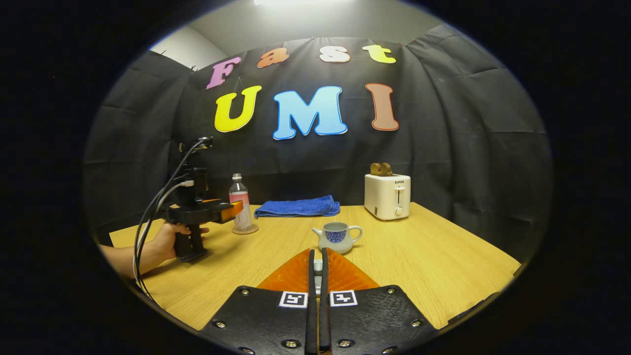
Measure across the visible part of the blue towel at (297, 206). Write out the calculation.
Physical size ≈ 34.2 cm
Edges: (258, 208), (339, 205)
Size in the image = √((339 - 258)² + (208 - 205)²) = 81 px
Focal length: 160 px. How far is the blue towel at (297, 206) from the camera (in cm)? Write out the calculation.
Distance = focal length · physical size / size in the image = 160 · 34.2 / 81 = 67.6 cm
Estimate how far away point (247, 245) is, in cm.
35.0
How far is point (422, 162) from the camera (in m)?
0.657
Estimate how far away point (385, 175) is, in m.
0.532
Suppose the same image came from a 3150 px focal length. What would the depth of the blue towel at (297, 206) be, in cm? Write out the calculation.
Distance = focal length · physical size / size in the image = 3150 · 34.2 / 81 = 1330.0 cm
